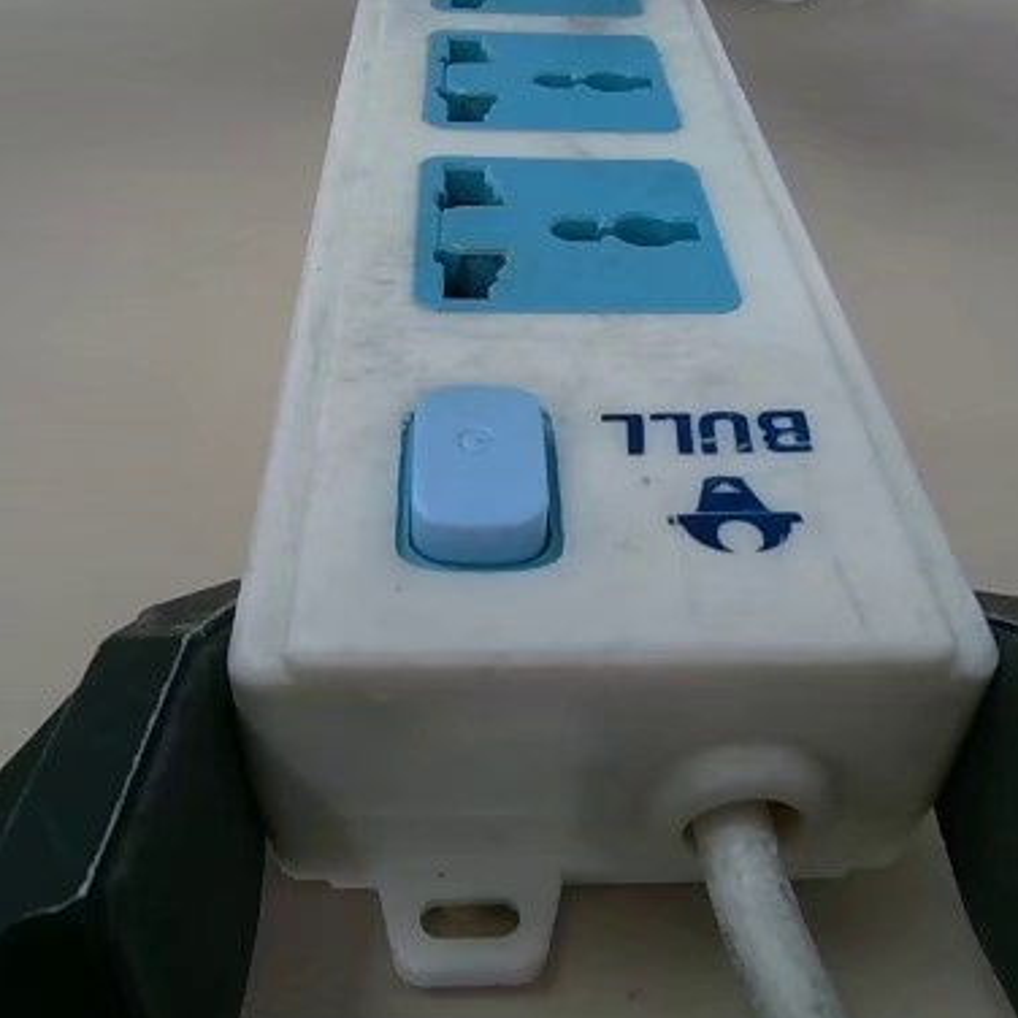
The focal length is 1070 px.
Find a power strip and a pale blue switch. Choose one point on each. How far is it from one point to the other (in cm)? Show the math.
Power strip: pixel (605, 578), depth ≈ 7.6 cm
Pale blue switch: pixel (477, 437), depth ≈ 8.1 cm
Difference across the image ≈ 1.4 cm
Depth difference = 8.1 - 7.6 = 0.5 cm
Straight-line distance = √(difference across the image² + depth difference²) = √(1.4² + 0.5²) = 1.5 cm
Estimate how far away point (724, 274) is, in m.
0.11
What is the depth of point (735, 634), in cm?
7.3
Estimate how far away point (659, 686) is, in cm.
7.3
